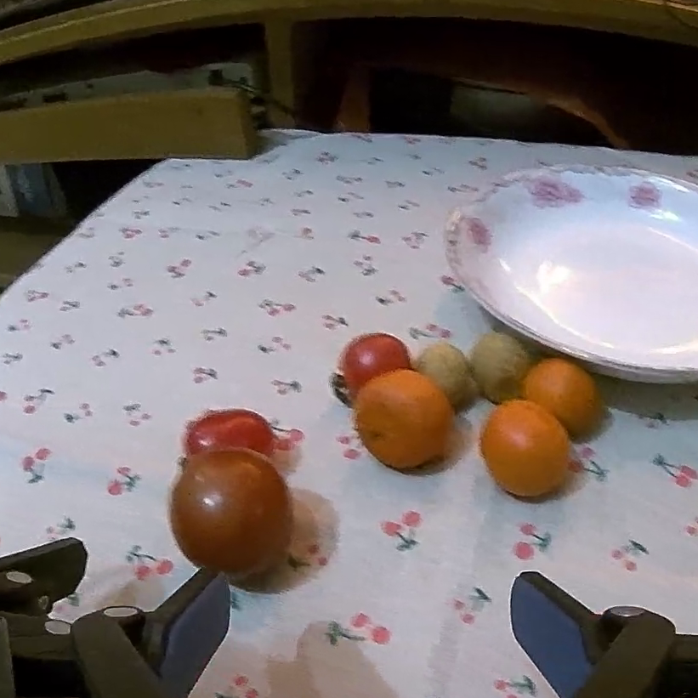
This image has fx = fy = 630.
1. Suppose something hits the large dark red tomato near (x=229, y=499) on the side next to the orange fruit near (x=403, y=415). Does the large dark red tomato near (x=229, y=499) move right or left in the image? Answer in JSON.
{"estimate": "left"}
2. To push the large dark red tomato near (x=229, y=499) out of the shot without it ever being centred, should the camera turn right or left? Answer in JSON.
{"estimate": "right"}
